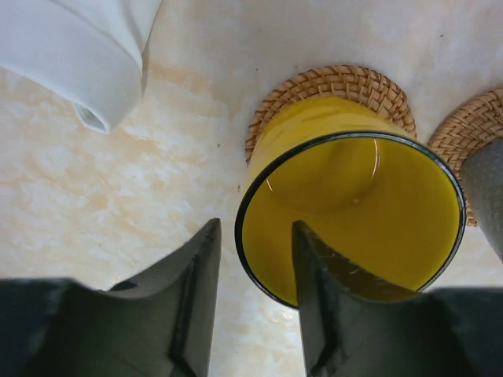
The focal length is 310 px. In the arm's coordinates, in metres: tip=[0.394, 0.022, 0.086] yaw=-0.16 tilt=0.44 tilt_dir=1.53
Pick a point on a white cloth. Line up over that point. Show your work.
White cloth: at (71, 55)
Going straight down, the gripper lands at: (257, 228)
Gap right in the image ≈ -0.090 m
Gap up in the image ≈ 0.079 m
Image right, in the arm's axes = (cos(yaw), sin(yaw)) = (cos(-0.16), sin(-0.16)) = (0.987, -0.159)
Image up, in the arm's axes = (-sin(yaw), cos(yaw)) = (0.159, 0.987)
Move = gap right · image right + gap up · image up = -0.090 · (0.987, -0.159) + 0.079 · (0.159, 0.987) = (-0.076, 0.092) m
Goal = tip + move = (0.394, 0.022) + (-0.076, 0.092) = (0.318, 0.114) m
Distance to move = √((-0.076)² + 0.092²) = 0.119 m
Lined up before the move (within 0.02 m)? 0.119 ≥ 0.02, so no
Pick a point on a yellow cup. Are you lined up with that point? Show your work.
Yellow cup: at (350, 212)
Going straight down, the gripper lands at: (257, 228)
Gap right in the image ≈ 0.054 m
Gap up in the image ≈ -0.013 m, ignoring height (the point only appears above the landing spot because of the viewpoint)
Image right, in the arm's axes = (cos(yaw), sin(yaw)) = (cos(-0.16), sin(-0.16)) = (0.987, -0.159)
Image up, in the arm's axes = (-sin(yaw), cos(yaw)) = (0.159, 0.987)
Move = gap right · image right + gap up · image up = 0.054 · (0.987, -0.159) + (-0.013) · (0.159, 0.987) = (0.051, -0.021) m
Goal = tip + move = (0.394, 0.022) + (0.051, -0.021) = (0.445, 0.001) m
Distance to move = √(0.051² + (-0.021)²) = 0.055 m
Lined up (within 0.02 m)? 0.055 ≥ 0.02, so no
